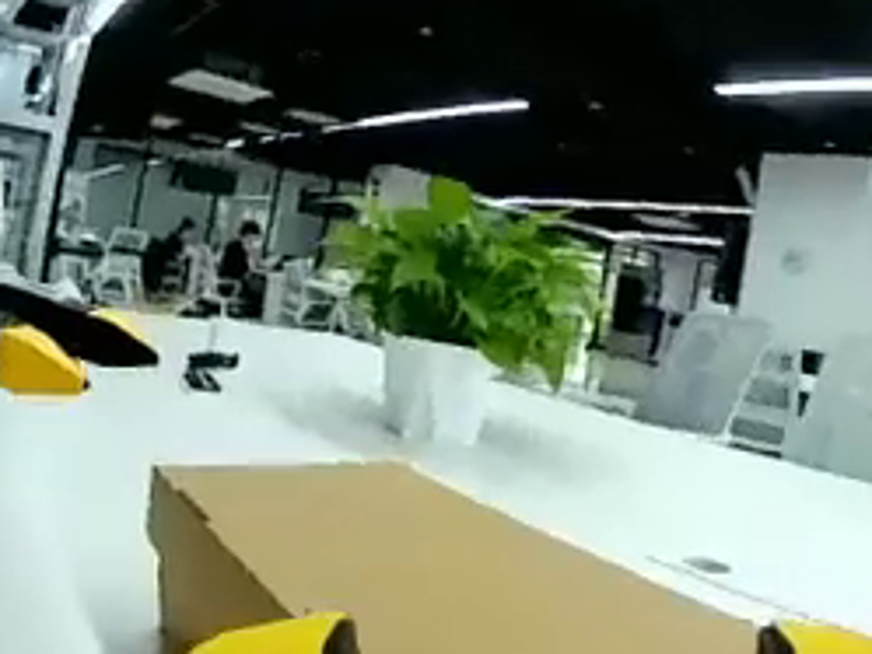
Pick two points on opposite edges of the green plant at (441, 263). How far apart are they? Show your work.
Physical span ≈ 33.9 cm
Edges: (348, 231), (593, 315)
Apparent span = √((593 − 348)² + (315 − 231)²) = 259 px
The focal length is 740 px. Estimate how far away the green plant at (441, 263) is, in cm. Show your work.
Depth = focal length × physical span ÷ apparent span = 740 × 33.9 ÷ 259 = 96.9 cm
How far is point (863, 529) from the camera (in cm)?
77.8
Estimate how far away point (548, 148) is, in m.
5.334
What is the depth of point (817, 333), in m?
5.344
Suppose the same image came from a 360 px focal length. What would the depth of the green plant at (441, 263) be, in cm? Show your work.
Depth = focal length × physical span ÷ apparent span = 360 × 33.9 ÷ 259 = 47.1 cm
